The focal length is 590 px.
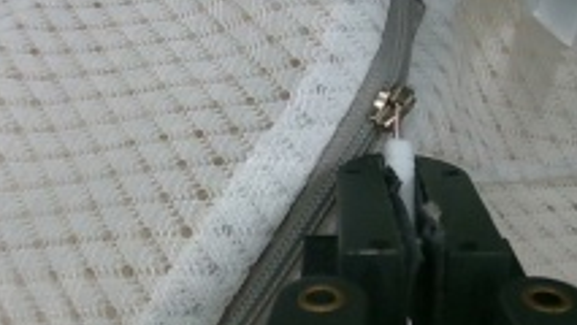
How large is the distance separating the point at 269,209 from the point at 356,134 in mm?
27

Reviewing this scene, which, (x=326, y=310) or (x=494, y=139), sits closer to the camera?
(x=326, y=310)

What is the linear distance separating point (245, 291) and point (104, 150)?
0.059 metres

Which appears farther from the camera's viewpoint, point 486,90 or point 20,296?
point 486,90

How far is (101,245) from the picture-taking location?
0.458 ft

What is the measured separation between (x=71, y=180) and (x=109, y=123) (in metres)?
0.017

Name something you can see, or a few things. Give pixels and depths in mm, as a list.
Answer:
- slider (391, 106): 132 mm

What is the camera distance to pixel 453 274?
7.2 centimetres

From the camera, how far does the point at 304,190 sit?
11.8 cm

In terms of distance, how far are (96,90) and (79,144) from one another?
1.6 cm

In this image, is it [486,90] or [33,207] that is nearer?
[33,207]

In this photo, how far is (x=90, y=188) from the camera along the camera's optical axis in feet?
0.481

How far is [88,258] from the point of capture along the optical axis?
13.8cm

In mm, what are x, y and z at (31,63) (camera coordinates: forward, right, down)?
(162, -67, -26)

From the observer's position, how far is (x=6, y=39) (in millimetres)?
165

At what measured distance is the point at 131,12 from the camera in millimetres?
171

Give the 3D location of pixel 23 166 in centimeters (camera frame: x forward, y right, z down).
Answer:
(14.9, -6.4, 0.1)

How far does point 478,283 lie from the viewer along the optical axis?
0.072m
